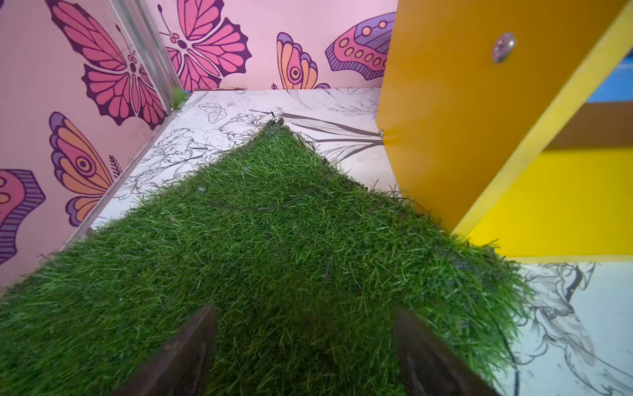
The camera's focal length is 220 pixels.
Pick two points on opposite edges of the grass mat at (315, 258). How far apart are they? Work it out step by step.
True span ≈ 33.6 cm
Edges: (53, 258), (500, 258)
Apparent span = 500 - 53 = 447 px
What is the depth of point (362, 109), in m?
0.332
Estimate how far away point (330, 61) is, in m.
0.383
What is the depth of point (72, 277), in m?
0.172
